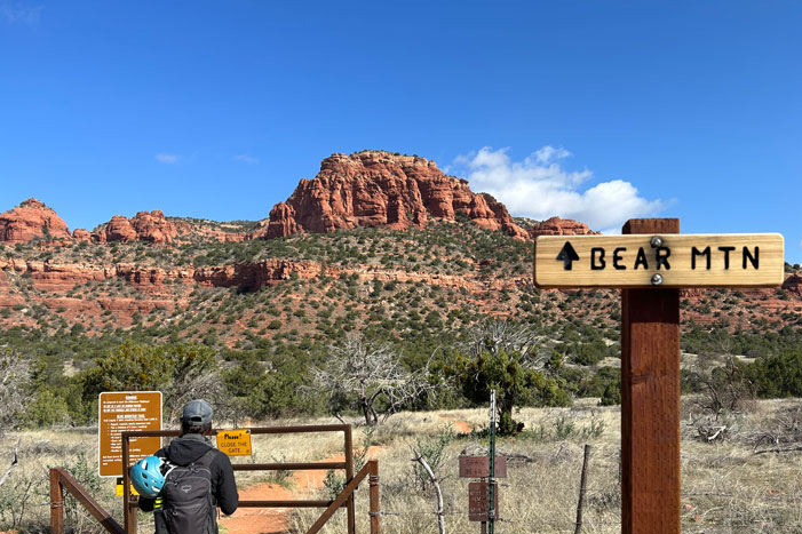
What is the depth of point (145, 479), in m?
3.480
